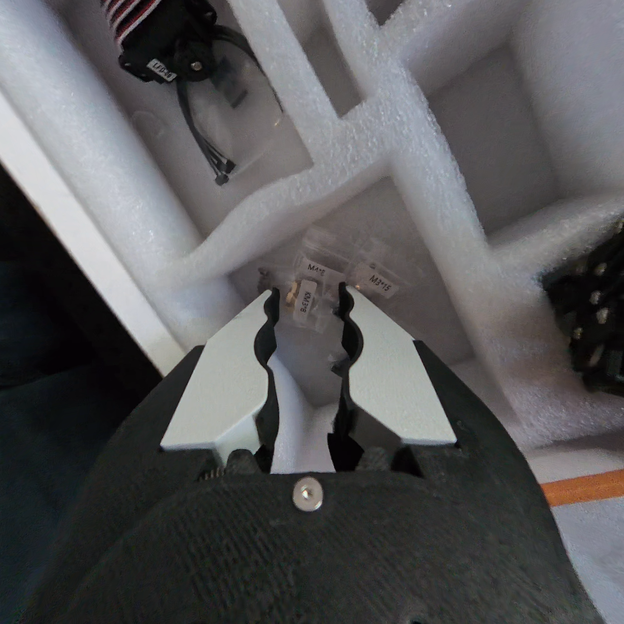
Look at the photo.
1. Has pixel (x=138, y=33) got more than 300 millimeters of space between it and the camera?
no
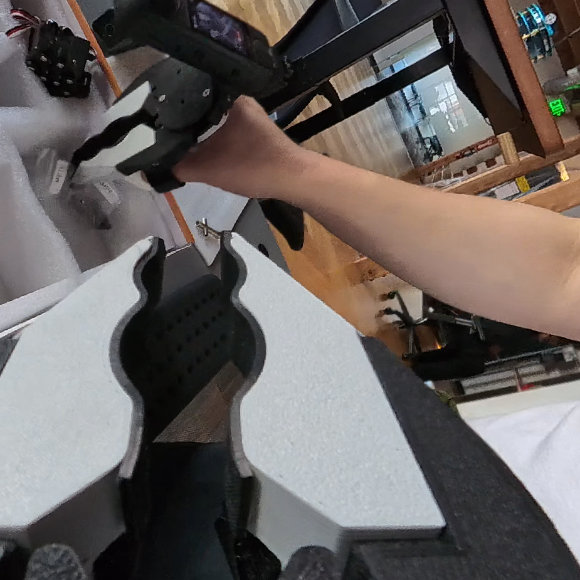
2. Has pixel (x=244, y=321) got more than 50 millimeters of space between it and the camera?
yes
